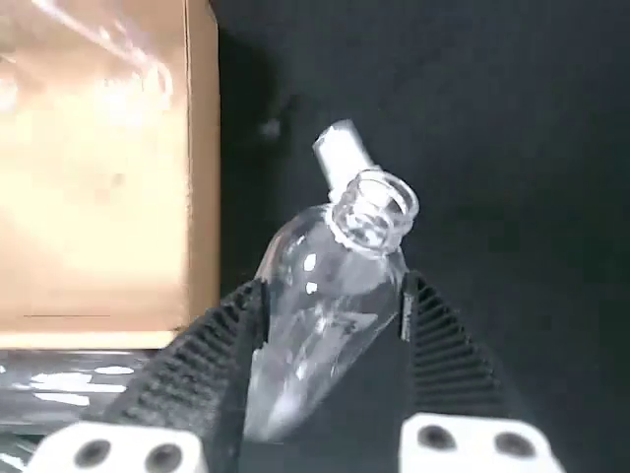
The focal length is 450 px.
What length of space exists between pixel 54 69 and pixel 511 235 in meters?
0.234

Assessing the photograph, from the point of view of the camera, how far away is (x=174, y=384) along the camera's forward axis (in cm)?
9.1

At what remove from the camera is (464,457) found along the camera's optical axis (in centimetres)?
7.2

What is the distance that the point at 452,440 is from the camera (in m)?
0.075

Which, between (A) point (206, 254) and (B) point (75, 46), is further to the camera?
(B) point (75, 46)

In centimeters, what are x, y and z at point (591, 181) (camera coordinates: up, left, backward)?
(2.2, -12.7, -20.1)

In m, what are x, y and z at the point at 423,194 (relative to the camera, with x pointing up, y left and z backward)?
(0.017, -0.053, -0.206)

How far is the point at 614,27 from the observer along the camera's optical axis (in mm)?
203

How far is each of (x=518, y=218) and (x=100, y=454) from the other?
0.187m

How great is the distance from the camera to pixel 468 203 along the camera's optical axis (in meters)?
0.205

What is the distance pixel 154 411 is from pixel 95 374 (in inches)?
4.60

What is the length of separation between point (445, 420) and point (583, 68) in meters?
0.193

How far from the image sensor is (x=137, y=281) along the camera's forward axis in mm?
210

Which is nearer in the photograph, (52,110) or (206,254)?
(206,254)

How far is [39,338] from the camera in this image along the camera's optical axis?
6.16 inches

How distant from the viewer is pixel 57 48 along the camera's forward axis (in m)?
0.221

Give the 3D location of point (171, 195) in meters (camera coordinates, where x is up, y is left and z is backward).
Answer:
(0.017, 0.065, -0.213)

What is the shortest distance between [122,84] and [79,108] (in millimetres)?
25

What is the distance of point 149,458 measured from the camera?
0.239 ft

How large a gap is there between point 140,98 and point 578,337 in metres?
0.231
